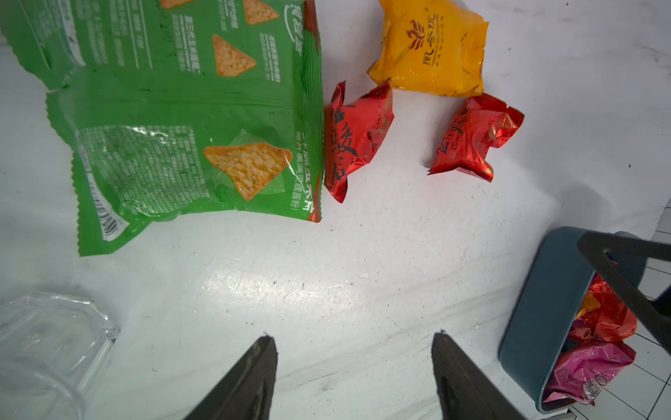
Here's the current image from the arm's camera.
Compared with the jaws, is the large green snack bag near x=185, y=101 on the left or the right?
left

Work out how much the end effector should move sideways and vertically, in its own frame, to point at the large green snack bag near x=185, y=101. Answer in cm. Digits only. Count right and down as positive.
(-7.1, -8.1)

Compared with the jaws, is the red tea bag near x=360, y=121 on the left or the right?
right

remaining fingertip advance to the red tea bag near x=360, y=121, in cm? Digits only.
8.9

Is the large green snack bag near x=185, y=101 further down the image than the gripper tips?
no

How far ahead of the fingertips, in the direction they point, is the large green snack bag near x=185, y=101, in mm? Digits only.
53

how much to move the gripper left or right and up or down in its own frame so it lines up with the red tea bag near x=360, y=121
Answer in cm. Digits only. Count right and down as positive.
(1.1, -6.8)

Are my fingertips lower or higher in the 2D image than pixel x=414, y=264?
lower

